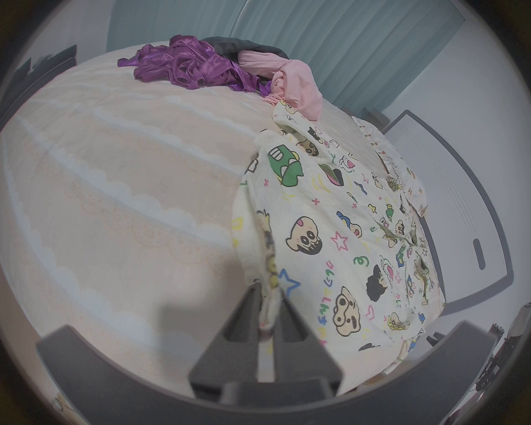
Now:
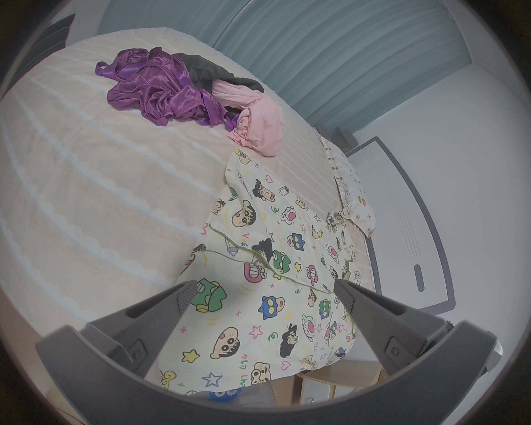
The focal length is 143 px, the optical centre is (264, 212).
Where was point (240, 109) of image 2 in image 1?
[271, 76]
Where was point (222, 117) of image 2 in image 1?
[254, 85]
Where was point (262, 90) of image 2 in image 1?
[288, 60]
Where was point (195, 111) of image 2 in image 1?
[227, 76]
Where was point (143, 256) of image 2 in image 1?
[165, 193]
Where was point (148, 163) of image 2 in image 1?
[181, 110]
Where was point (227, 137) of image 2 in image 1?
[263, 101]
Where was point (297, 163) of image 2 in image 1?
[338, 132]
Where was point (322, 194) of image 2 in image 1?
[371, 164]
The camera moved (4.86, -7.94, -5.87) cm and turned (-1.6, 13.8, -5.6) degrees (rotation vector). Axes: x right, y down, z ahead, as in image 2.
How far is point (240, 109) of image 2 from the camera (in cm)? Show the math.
Match in image 1: (271, 76)
Lens distortion: too large to triangulate
Depth ≈ 32.7 cm
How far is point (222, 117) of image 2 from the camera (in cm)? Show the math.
Match in image 1: (254, 85)
Lens distortion: too large to triangulate
Depth ≈ 30.8 cm
